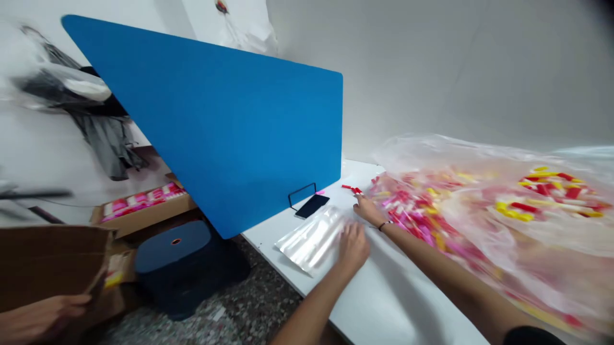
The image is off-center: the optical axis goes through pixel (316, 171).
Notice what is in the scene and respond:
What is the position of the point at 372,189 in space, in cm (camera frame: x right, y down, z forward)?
(23.4, 9.9, 62.7)

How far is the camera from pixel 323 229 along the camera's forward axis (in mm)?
458

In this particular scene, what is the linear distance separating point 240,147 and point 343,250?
17.11 inches

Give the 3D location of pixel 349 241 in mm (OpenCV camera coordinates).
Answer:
(83, 233, 381)

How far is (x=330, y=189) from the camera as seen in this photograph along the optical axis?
73.8 centimetres

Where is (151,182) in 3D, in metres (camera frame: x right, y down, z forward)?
(-1.234, 0.111, 1.123)

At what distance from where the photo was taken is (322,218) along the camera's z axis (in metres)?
0.484

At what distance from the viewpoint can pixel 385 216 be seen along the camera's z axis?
461mm

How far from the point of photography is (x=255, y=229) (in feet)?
1.670

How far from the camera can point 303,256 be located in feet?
1.259

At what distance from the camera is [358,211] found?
1.510 feet

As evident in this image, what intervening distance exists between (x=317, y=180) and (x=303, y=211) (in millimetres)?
186

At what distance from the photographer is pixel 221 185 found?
38.8 cm

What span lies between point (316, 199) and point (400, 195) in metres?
0.328

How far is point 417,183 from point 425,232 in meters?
0.218

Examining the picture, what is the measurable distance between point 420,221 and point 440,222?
41 millimetres

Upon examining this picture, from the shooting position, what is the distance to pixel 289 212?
58.3 centimetres
